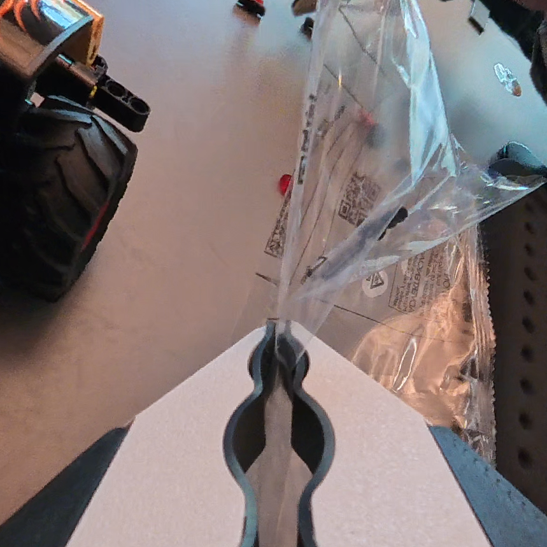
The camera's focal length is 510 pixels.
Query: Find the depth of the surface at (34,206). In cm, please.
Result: Maybe 13.7 centimeters.
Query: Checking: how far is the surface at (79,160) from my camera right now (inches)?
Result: Roughly 5.6 inches.
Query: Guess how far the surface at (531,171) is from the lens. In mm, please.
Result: It's roughly 399 millimeters from the lens.
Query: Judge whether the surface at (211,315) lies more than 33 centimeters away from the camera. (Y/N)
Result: N
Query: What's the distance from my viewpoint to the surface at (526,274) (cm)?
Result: Its depth is about 31.8 centimeters.
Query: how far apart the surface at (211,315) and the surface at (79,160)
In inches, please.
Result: The distance is about 3.2 inches.
